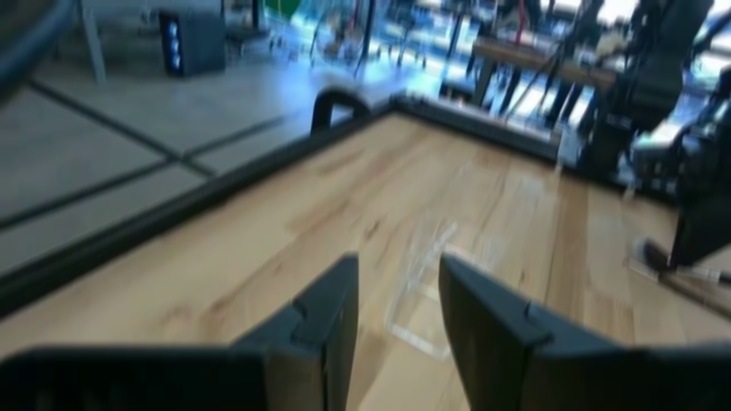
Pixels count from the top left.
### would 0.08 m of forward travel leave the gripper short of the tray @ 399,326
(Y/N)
Y

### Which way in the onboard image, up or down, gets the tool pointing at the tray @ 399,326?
down

